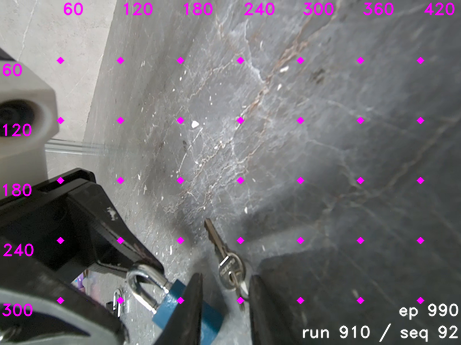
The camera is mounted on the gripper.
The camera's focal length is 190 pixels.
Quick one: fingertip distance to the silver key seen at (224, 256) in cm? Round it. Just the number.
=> 2
